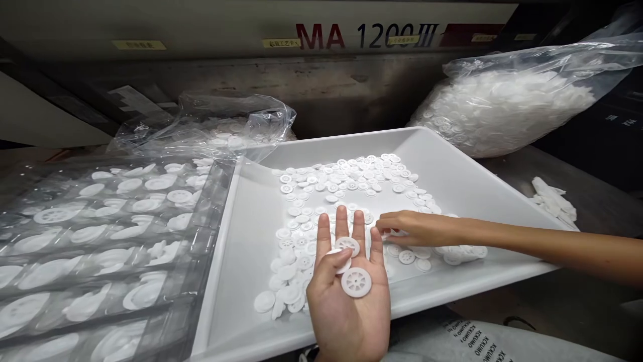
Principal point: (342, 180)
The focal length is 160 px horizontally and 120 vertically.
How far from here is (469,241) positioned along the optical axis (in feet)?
0.661

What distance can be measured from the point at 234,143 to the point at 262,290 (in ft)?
1.186

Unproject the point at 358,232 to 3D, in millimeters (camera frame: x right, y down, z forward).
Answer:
(18, 79, 185)

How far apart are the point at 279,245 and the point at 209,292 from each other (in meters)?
0.107

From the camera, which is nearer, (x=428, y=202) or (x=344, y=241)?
(x=344, y=241)

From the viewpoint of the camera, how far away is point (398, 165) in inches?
17.45

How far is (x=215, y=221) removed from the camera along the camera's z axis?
0.816 ft

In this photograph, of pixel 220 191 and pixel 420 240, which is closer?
pixel 420 240

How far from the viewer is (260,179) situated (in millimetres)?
354

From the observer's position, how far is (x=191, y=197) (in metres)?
0.257

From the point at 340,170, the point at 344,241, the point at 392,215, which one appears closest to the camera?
the point at 344,241

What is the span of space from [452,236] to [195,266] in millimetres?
328

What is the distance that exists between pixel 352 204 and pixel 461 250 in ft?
0.724

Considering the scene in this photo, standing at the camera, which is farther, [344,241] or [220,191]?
[220,191]

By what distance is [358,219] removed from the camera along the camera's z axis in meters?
0.186

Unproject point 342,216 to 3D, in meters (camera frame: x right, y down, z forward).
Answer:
(0.001, 0.057, 0.195)

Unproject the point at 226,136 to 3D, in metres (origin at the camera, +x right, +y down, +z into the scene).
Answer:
(-0.252, -0.127, 0.351)

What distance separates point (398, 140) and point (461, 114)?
0.146 m

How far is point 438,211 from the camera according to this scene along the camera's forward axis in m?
0.344

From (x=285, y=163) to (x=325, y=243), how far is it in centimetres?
31.5

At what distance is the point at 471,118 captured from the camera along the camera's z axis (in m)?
0.345

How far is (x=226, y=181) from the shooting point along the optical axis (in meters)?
0.304

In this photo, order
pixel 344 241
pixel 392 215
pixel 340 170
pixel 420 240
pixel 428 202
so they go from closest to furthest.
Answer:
pixel 344 241 → pixel 420 240 → pixel 392 215 → pixel 428 202 → pixel 340 170
